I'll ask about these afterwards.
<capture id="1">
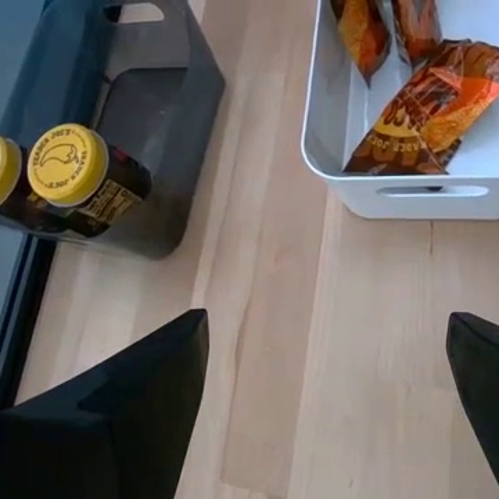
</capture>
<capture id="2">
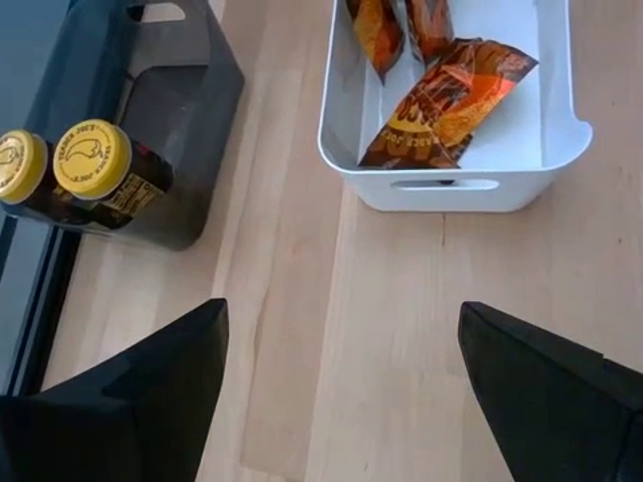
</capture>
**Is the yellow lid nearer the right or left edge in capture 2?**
Left

